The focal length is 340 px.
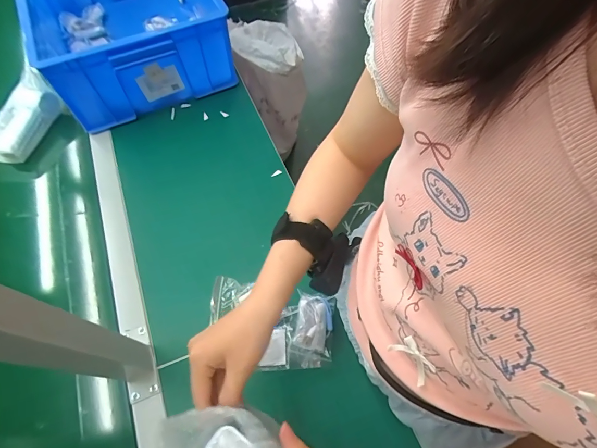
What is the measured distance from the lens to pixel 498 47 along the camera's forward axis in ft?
0.486

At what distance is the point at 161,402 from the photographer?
46.7cm

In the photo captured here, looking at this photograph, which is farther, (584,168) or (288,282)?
(288,282)

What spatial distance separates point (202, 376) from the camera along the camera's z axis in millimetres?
292

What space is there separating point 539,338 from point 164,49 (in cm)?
68.7

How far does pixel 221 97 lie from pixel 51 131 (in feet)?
1.199

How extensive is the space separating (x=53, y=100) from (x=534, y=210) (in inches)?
33.62

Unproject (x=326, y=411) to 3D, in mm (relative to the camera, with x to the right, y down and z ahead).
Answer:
(39, 260, 473)

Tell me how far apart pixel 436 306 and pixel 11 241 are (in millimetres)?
1549

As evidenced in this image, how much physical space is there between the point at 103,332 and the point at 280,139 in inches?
40.24

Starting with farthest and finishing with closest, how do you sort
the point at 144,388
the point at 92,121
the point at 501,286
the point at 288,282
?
the point at 92,121 > the point at 144,388 > the point at 288,282 > the point at 501,286

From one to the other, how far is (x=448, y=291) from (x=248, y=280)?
75.2 cm

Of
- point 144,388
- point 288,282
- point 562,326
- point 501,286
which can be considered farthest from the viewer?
point 144,388

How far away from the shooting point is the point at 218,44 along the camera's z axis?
0.676 metres

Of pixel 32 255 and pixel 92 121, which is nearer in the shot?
pixel 92 121

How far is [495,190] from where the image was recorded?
7.02 inches

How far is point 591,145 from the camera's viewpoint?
136 millimetres

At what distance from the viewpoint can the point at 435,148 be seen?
20.2 centimetres

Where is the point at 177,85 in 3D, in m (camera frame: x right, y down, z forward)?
(-0.248, -0.283, 0.700)

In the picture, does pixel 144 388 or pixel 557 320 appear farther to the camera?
pixel 144 388

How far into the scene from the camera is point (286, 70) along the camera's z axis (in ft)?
3.071

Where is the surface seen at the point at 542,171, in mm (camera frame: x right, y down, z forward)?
(113, -24, 158)

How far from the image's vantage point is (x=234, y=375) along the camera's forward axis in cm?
28.9
